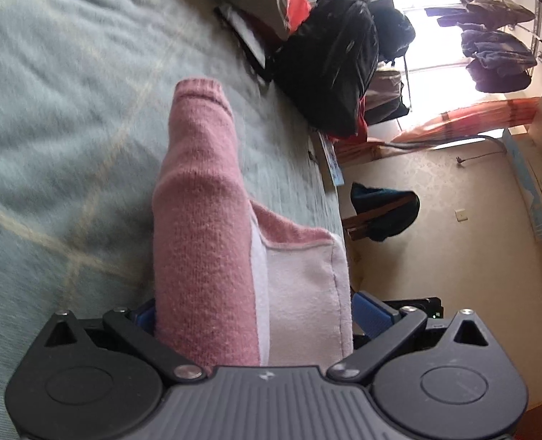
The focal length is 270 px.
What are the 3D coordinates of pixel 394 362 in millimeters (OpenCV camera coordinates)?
(35, 39, 61)

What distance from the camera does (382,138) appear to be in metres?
2.17

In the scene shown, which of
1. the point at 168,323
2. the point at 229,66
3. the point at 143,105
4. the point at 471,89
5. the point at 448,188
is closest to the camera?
the point at 168,323

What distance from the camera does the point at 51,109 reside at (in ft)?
0.38

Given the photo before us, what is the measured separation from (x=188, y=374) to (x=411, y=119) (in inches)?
104.29

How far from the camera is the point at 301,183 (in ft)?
1.86

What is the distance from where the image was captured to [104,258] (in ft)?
0.46

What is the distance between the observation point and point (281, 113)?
0.57 m

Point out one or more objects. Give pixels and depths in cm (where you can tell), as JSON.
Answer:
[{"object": "pale green quilted bedspread", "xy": [54, 131], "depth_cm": 11.7}, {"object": "window", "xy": [440, 44]}, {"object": "folded pink-and-white knitted sweater", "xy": [205, 239], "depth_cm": 11.4}, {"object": "black backpack", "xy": [327, 59], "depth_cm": 53.5}]

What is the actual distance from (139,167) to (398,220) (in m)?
1.55

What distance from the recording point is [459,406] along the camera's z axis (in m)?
0.04

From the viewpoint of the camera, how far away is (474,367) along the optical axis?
0.05 metres

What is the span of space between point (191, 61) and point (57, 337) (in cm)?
32.2

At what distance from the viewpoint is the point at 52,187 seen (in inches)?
4.47

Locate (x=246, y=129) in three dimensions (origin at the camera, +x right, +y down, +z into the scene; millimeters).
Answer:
(-35, -133, 380)

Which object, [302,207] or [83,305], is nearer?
[83,305]

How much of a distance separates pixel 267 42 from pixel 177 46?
0.41 m

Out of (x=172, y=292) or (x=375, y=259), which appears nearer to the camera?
(x=172, y=292)
